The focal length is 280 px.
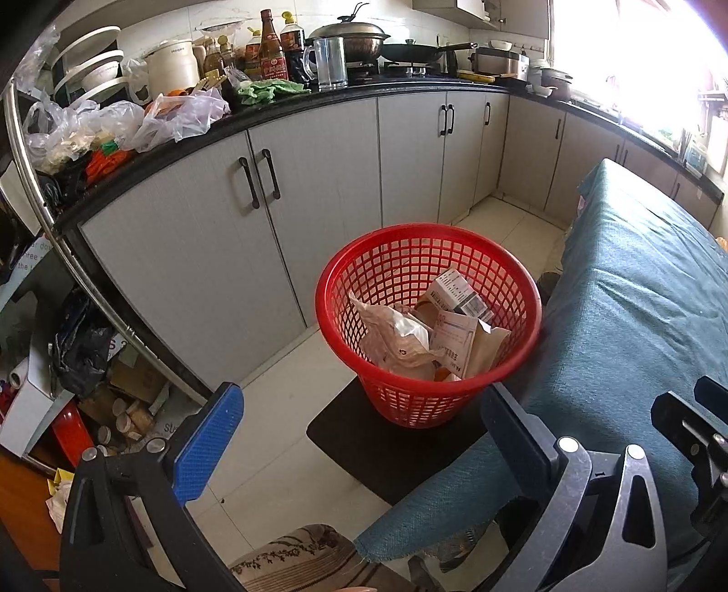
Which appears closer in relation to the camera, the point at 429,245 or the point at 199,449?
the point at 199,449

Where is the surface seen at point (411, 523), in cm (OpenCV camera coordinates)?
(2.9, 13.0, 12.6)

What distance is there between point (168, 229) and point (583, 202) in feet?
3.276

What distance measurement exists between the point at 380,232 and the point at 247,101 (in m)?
0.529

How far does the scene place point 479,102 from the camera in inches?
37.97

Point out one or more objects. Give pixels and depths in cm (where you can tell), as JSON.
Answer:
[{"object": "cloth-covered table", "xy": [637, 283]}, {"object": "red basket", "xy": [428, 246], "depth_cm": 31.9}]

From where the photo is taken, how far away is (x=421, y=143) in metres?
0.860

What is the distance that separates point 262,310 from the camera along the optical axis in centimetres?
76.4

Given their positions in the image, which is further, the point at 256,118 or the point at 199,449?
the point at 256,118

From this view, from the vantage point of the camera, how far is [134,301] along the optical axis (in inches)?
17.94

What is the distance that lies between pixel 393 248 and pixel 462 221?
129.2 centimetres

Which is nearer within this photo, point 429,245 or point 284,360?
point 429,245

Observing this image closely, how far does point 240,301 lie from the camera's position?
686mm

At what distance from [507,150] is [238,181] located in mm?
1594

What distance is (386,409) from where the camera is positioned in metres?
0.273

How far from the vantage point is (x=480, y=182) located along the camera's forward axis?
54.24 inches

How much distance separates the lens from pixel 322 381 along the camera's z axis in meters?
0.881

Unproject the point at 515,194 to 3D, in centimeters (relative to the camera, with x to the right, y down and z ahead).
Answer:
(99.0, -70.3, 152.1)
